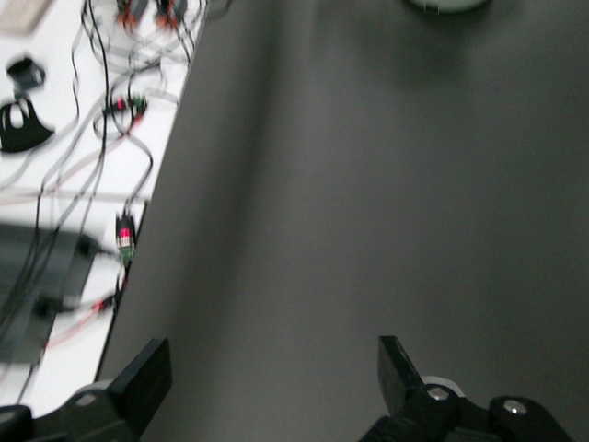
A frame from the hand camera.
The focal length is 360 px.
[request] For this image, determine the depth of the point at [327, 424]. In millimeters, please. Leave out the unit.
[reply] 537
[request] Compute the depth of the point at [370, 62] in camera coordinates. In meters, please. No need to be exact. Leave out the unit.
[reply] 0.79
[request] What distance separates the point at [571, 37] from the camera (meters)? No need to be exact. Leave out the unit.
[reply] 0.76
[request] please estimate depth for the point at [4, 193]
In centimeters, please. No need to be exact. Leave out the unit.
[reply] 75
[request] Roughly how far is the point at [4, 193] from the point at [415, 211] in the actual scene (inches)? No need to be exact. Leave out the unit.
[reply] 33
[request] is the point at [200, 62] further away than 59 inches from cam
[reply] Nope.
